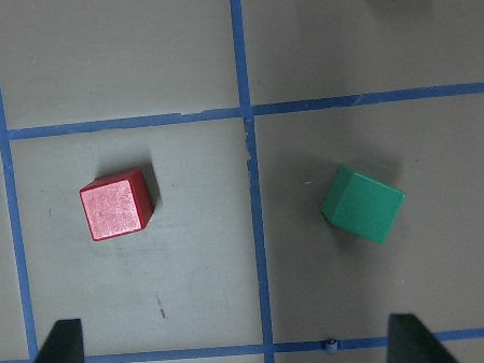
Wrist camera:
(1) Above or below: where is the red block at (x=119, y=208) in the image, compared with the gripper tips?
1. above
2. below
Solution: 1
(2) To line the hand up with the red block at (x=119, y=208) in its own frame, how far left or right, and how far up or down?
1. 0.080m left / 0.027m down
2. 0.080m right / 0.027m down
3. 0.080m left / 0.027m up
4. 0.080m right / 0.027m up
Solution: 1
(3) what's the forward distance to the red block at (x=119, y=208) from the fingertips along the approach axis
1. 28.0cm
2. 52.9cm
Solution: 1
